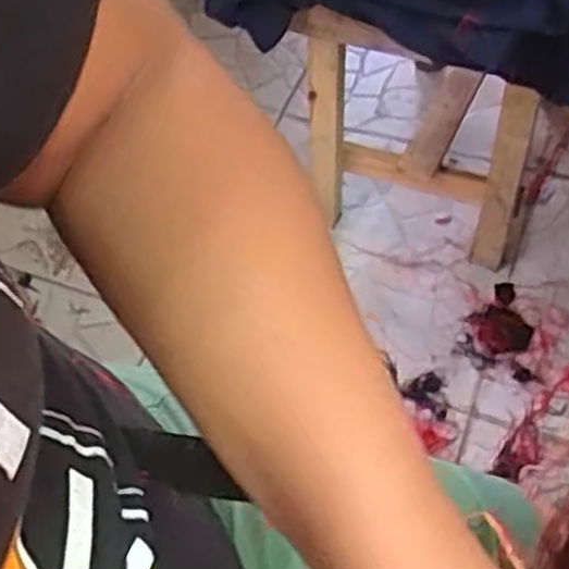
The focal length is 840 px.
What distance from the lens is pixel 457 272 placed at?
1193mm

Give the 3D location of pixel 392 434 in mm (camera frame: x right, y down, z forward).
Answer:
(31, 42, 239)

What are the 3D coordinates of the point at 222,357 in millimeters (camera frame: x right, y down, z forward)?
(-19, 21, 253)

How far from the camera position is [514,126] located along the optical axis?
0.939 m

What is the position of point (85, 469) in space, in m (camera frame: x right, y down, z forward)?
(-0.060, 0.055, 0.257)

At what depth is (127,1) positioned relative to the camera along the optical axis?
27.1cm

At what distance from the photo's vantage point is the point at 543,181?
1.263 m

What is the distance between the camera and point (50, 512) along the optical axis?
0.778ft

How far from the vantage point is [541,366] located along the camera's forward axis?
1.074 metres

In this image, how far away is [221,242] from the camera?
26.0 centimetres

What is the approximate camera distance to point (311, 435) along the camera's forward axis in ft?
0.795

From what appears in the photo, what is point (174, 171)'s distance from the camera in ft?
0.856
